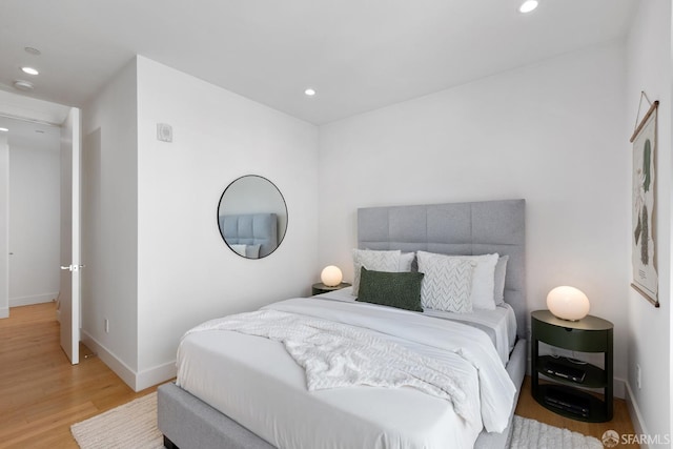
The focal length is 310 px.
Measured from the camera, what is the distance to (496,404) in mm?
1470

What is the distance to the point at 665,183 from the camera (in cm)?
142

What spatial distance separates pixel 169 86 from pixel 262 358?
246 cm

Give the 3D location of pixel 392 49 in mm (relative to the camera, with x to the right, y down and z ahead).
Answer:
(446, -1384, 2457)

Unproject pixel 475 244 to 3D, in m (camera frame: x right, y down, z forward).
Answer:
(1.27, 0.18, 2.83)

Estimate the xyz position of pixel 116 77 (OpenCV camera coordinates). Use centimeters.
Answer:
(-201, -134, 282)

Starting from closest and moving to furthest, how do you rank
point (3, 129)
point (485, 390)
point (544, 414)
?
point (485, 390) → point (544, 414) → point (3, 129)

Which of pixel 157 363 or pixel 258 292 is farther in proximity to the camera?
pixel 258 292

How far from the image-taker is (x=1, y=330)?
394 centimetres

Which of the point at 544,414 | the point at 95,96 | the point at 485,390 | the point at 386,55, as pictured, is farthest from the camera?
the point at 95,96

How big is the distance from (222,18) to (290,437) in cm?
247

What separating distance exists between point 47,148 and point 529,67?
7219 millimetres

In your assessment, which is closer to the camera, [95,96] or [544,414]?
[544,414]

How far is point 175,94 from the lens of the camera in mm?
2750

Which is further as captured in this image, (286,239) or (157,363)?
(286,239)

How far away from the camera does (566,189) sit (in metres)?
2.51

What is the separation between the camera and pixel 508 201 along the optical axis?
2680 millimetres

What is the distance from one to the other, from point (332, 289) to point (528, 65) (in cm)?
285

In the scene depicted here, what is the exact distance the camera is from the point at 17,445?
1872 millimetres

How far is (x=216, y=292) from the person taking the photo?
3025 mm

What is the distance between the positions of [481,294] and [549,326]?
478 millimetres

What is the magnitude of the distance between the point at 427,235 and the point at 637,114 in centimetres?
173

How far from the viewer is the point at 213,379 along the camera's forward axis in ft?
5.29
